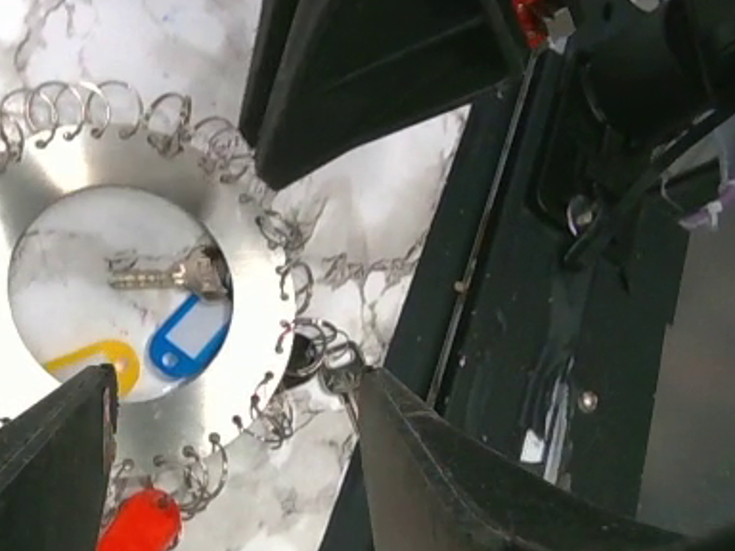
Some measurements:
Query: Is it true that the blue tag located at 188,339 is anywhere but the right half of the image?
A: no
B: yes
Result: B
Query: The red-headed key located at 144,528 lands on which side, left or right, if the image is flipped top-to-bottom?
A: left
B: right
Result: A
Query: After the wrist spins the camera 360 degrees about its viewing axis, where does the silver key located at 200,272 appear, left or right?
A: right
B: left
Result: B
